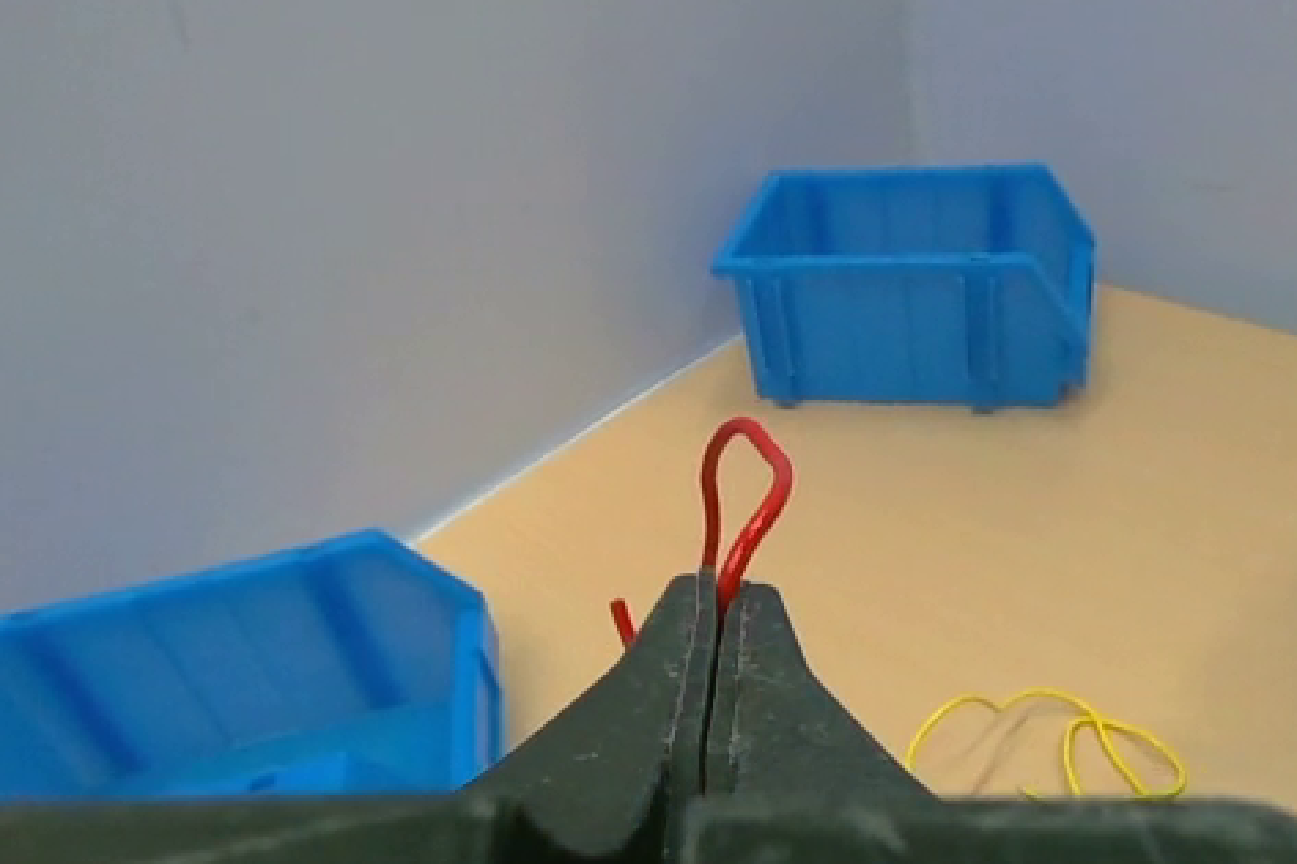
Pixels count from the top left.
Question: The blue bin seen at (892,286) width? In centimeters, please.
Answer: Roughly 23.8 centimeters.

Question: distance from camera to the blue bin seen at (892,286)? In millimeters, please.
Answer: 671 millimeters from the camera.

